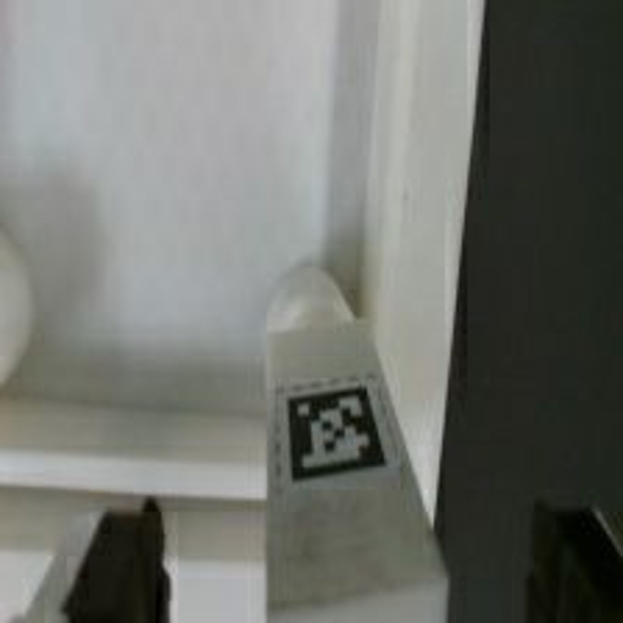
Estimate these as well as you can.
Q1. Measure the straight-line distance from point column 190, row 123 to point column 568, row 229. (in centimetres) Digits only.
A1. 15.3

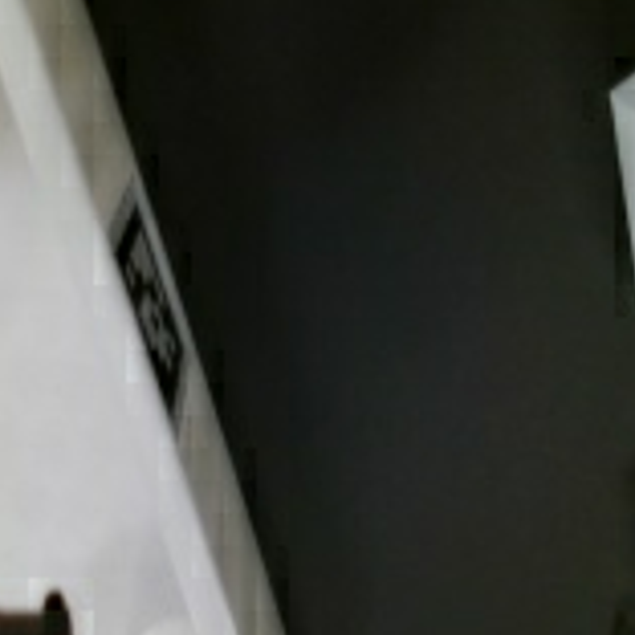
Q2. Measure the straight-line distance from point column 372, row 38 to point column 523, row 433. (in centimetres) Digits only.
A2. 6.3

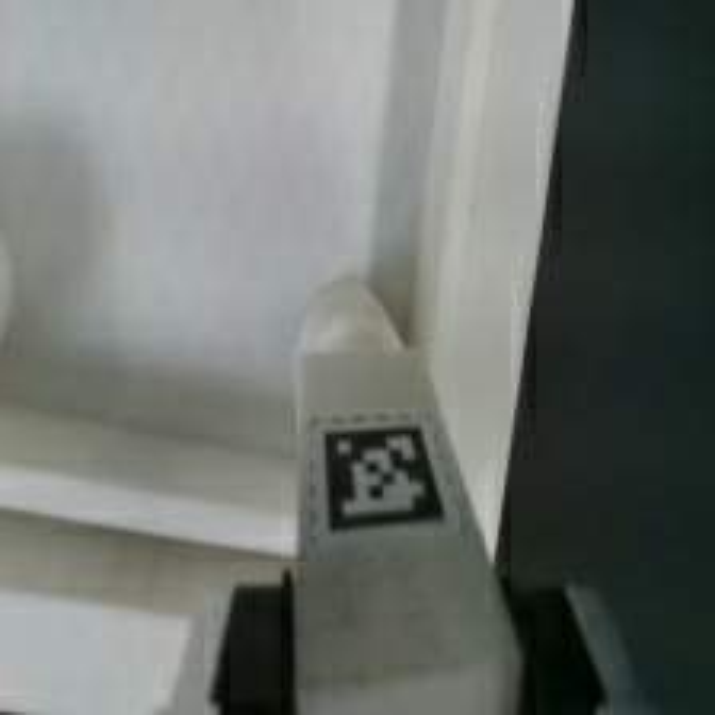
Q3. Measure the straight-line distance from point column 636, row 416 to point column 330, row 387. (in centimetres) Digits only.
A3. 13.3

